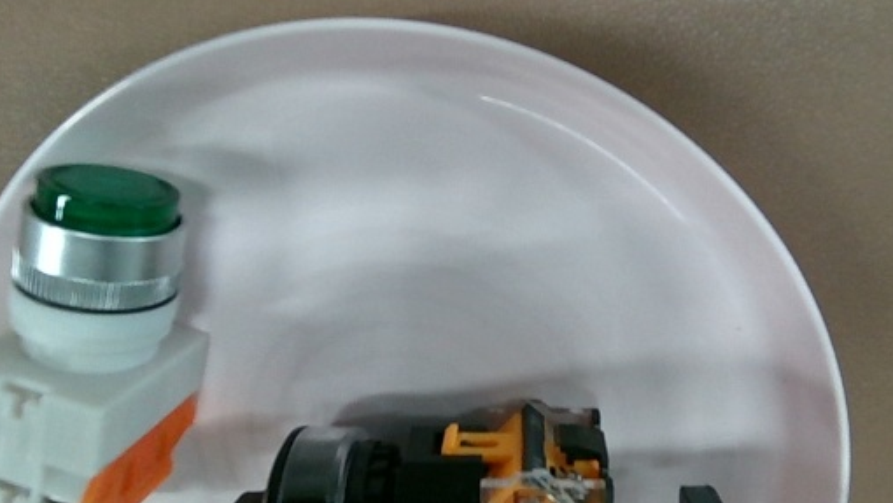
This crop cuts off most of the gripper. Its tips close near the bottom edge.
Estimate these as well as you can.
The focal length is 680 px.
claw alignment to the green-and-white component at (84, 340): 2.7 inches to the left, then 1.9 inches up
